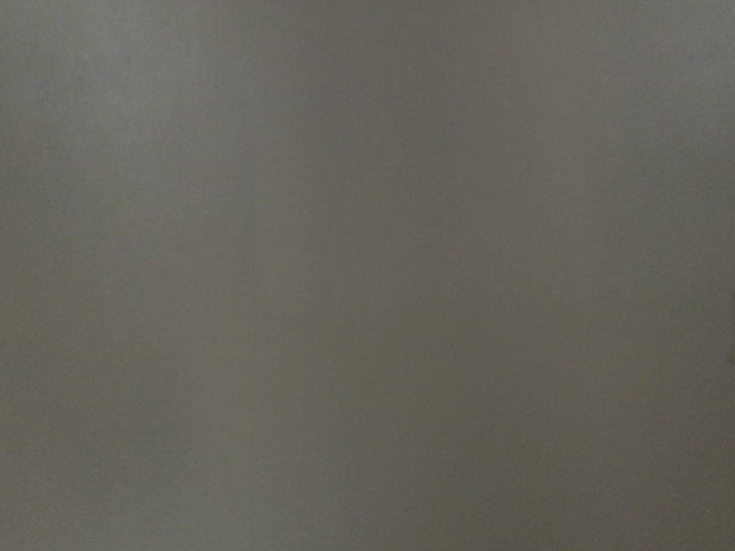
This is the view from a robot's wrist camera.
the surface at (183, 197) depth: 0.376 m
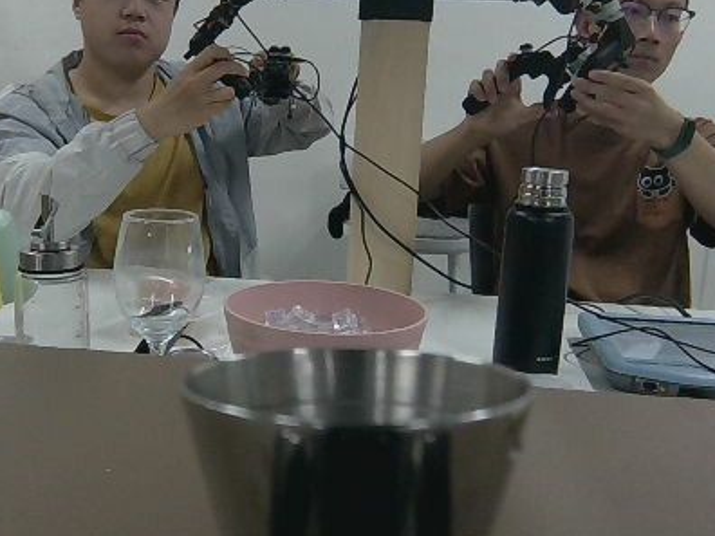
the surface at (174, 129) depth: 1.187 m
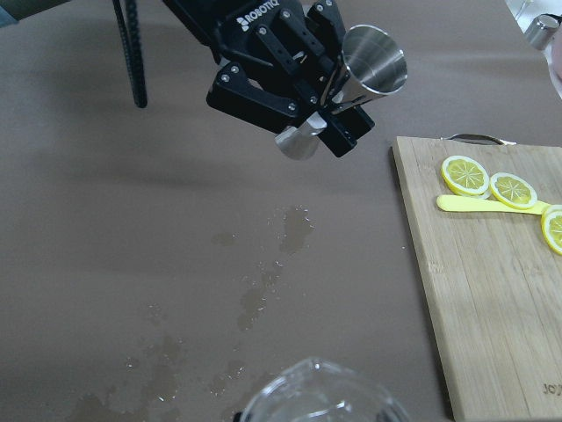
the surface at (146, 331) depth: 0.369 m
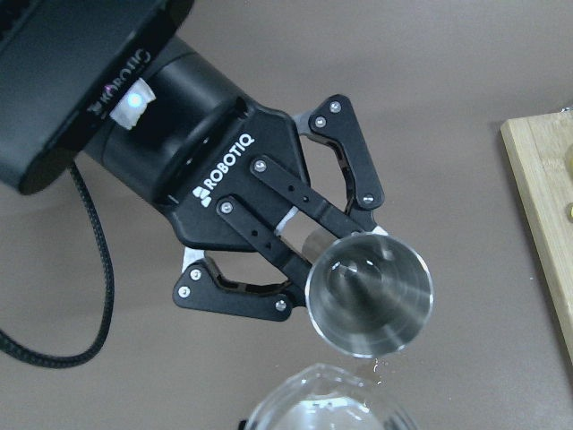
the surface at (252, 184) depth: 0.206 m
